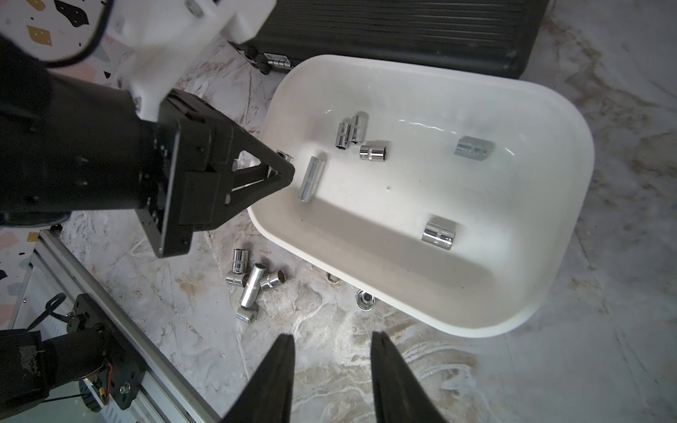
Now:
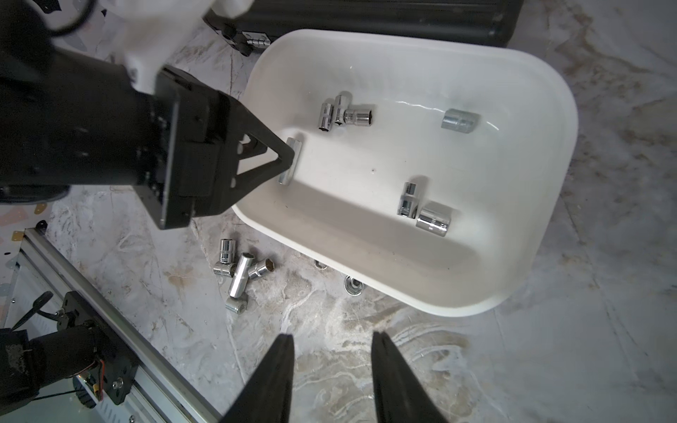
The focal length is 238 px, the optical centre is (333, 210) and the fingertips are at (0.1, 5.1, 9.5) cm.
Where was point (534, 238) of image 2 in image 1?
[548, 264]
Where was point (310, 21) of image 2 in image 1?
[331, 47]
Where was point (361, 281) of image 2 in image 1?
[372, 295]
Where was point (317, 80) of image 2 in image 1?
[336, 101]
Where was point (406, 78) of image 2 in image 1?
[423, 102]
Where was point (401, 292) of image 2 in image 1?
[413, 308]
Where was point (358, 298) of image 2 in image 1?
[368, 313]
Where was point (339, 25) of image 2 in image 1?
[359, 52]
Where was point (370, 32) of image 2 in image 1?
[388, 60]
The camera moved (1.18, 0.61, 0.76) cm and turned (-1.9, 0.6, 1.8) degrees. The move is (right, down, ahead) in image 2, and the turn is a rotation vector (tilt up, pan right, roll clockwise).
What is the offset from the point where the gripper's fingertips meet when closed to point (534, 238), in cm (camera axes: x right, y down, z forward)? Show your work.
Match in image 1: (548, 264)
Lens distortion: small, but non-square pixels can throw off triangulation
Depth ≈ 13.8 cm
Right of the camera = (x - centre x) × depth / focal length = (534 - 333) × 13.8 / 238 = 11.7 cm
Down from the camera = (y - centre y) × depth / focal length = (238 - 210) × 13.8 / 238 = 1.6 cm
Offset = (right, down, depth) - fingertips = (11.7, 1.6, 13.8) - (0.1, 5.1, 9.5) = (11.6, -3.5, 4.3) cm
Is that point where the fingertips would close? no
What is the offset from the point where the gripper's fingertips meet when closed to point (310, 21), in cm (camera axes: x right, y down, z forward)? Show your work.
Match in image 1: (331, 47)
Lens distortion: small
With the camera's turn undone = (331, 47) rotated by (1.9, -0.6, -1.8) degrees = (323, 35)
Shift in y = 35 - 21 = 14 px
Pixels from centre = 35 - 210 = -175 px
Depth = (focal length × move down - pixels from centre × move ahead) / shift = (238 × 0.61 - (-175) × 0.76) / 14 = (145.18 - (-133)) / 14 = 278.18 / 14 = 19.9 cm
Right of the camera ≈ -1.9 cm
Down from the camera ≈ -14.7 cm
Offset = (right, down, depth) - fingertips = (-1.9, -14.7, 19.9) - (0.1, 5.1, 9.5) = (-2.0, -19.8, 10.4) cm
Is that point where the fingertips would close? no
